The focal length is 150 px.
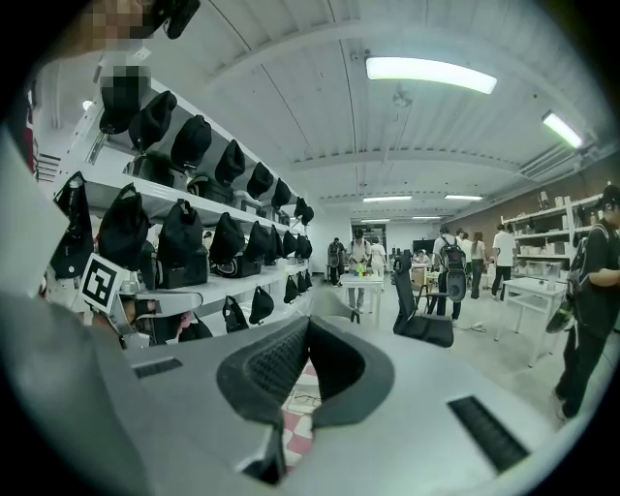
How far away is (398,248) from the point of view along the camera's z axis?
180.99 inches

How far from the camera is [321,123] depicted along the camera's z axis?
1.59 metres

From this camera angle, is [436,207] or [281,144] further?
[436,207]

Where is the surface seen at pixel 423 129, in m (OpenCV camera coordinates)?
(1.592, -1.617, 1.388)

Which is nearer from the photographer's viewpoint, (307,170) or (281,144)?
(281,144)

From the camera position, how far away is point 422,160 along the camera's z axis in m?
1.84

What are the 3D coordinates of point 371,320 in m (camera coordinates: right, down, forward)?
(1.076, 1.289, 2.253)

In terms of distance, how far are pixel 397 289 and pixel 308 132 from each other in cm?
222.7

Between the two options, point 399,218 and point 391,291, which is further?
point 399,218

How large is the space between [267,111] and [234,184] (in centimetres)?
111.3

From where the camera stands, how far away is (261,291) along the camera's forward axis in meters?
0.88

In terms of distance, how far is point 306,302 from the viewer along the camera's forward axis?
190.4 centimetres

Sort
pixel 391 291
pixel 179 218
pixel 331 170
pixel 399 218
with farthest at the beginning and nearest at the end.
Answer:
pixel 399 218 > pixel 391 291 > pixel 331 170 > pixel 179 218

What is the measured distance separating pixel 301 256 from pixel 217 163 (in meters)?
1.19

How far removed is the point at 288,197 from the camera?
1157mm

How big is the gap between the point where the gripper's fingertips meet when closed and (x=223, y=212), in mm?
718

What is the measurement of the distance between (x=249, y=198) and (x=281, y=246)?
452 millimetres

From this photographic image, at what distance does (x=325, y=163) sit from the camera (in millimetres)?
2353

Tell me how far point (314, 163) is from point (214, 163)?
1.99 meters

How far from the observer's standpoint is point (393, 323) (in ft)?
6.70

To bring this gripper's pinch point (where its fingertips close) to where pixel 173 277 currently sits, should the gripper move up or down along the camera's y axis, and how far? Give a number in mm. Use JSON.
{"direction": "down", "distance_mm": 100}

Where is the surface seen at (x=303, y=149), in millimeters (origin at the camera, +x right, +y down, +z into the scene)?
(-90, -1585, 2162)

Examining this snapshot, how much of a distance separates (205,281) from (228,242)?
356 mm

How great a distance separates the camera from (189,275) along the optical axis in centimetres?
63.3

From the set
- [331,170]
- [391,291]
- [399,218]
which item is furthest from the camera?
[399,218]

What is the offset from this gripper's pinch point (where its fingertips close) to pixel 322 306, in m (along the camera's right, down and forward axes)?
(0.141, 0.579, 1.336)

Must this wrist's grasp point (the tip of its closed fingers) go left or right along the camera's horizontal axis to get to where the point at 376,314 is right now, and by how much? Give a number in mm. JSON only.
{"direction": "right", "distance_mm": 974}
